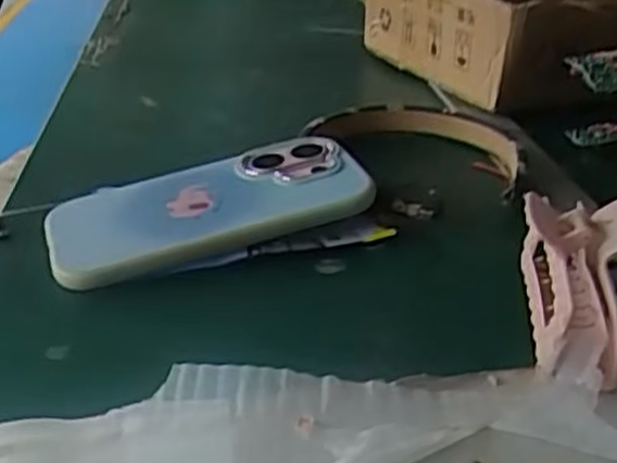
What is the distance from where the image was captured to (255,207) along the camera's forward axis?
17.14 inches

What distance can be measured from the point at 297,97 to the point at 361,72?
0.210 feet

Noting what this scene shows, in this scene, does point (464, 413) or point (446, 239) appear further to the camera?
point (446, 239)

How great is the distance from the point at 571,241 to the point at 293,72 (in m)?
0.424

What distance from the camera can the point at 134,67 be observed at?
72.9 centimetres

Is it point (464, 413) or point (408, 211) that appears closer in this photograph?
point (464, 413)

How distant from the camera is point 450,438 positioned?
0.959ft

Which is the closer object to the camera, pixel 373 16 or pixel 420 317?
pixel 420 317

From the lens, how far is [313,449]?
286 millimetres

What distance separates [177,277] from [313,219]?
0.244 ft

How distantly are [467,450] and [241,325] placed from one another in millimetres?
159

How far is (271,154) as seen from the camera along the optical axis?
46.9cm

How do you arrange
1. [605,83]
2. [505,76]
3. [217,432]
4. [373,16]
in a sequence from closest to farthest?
[217,432] < [605,83] < [505,76] < [373,16]

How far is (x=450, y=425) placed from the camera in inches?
11.61

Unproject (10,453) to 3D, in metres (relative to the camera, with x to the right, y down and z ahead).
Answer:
(-0.104, 0.078, 0.293)

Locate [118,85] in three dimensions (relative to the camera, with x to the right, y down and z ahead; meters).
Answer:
(-0.159, -0.122, 0.701)

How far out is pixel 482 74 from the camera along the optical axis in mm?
612

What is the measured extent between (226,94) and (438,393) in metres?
0.468

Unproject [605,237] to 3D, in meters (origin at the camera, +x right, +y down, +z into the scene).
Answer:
(0.122, 0.002, 0.339)

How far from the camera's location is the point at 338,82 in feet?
2.440

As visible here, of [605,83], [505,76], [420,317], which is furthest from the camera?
[505,76]

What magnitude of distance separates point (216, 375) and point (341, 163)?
178 millimetres

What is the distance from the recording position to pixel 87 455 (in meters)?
0.292
